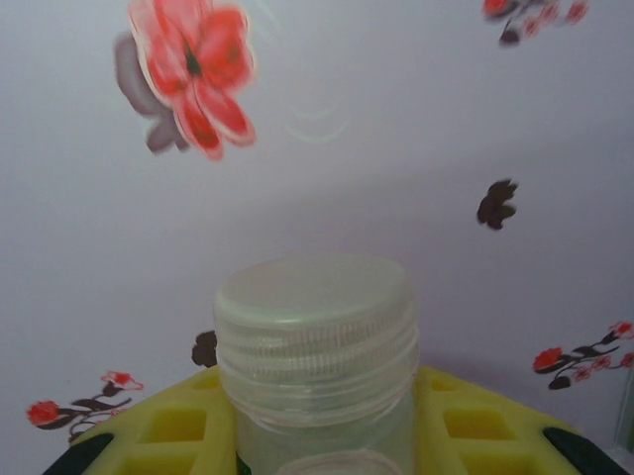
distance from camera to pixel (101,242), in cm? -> Approximately 28.4 cm
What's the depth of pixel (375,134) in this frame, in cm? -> Approximately 27.2 cm
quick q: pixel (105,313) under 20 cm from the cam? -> No
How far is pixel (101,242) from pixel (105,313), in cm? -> Approximately 6.3 cm
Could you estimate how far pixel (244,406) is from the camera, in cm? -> Approximately 7.1 cm
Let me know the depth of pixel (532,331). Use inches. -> Approximately 14.3 in
